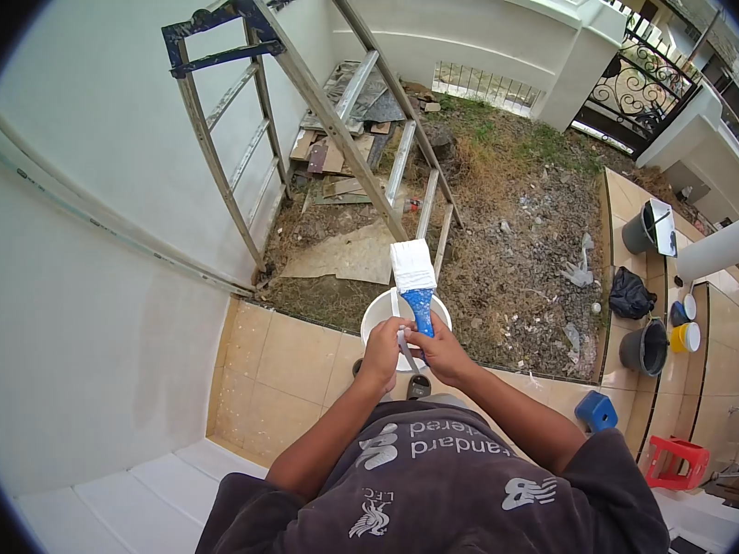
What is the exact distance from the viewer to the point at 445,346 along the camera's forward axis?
407mm

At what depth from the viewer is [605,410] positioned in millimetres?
1052

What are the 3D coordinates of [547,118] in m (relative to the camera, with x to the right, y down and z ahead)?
(1.436, -1.323, 1.727)

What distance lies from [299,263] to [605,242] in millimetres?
2095

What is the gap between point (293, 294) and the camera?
5.140ft

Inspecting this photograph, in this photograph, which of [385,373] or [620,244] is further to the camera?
[620,244]

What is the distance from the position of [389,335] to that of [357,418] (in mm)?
121

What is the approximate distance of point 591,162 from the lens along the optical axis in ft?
5.60

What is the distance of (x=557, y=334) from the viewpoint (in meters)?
1.40

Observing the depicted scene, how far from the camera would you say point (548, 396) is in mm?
1260

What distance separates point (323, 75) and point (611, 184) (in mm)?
2416

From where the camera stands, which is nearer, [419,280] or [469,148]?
[419,280]

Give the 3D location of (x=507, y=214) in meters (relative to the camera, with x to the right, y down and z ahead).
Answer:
(0.872, -0.404, 1.626)

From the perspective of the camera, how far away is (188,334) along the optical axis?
1095 millimetres

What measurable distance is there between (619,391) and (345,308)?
1839 mm

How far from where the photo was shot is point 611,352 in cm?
124.4

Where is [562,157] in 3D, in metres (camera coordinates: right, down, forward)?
(1.517, -0.964, 1.728)

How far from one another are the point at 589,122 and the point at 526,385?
2.14 m

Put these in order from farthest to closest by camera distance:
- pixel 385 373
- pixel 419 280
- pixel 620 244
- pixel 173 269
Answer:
pixel 620 244, pixel 173 269, pixel 419 280, pixel 385 373

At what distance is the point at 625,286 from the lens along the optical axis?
4.226ft

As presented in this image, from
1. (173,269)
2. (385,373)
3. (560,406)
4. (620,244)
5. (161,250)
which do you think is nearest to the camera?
(385,373)

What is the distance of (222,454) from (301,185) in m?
1.71
